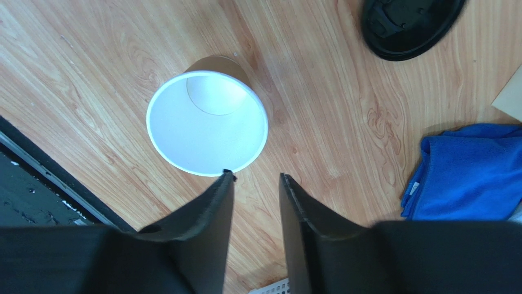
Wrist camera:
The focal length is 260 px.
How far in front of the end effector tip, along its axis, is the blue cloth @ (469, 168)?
9.1 centimeters.
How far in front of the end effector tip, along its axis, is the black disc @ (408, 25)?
16.3 centimeters.
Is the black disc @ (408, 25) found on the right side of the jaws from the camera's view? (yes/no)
Yes.
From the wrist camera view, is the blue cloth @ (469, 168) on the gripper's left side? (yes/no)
No.
